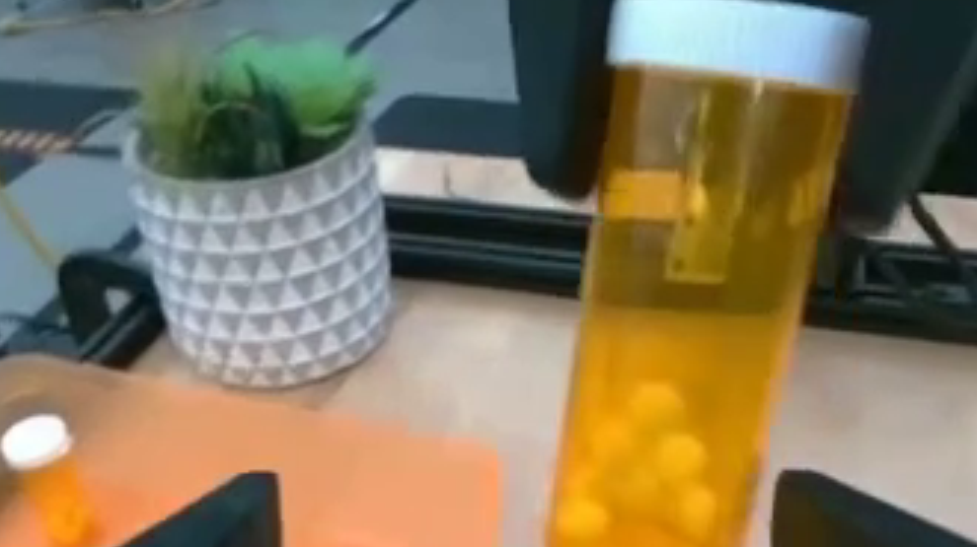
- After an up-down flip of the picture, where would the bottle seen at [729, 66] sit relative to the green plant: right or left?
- right
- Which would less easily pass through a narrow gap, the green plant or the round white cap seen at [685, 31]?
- the green plant
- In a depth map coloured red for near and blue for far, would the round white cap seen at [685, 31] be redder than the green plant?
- yes
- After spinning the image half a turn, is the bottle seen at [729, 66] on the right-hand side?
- no
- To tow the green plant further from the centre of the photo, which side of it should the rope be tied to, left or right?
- left
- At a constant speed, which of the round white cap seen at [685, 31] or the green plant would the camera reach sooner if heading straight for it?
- the round white cap
